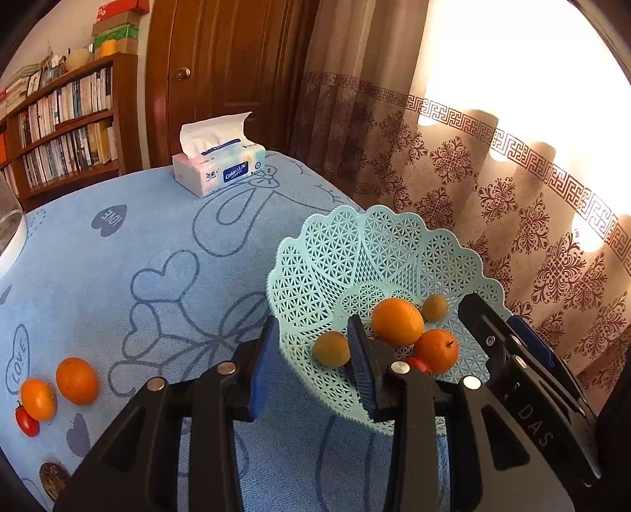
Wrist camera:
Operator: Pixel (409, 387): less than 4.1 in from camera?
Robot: yes
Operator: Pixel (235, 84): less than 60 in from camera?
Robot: yes
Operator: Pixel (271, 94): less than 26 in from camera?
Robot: no
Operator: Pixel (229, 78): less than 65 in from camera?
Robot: yes
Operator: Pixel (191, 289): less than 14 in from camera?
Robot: yes
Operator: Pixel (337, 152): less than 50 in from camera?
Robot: yes
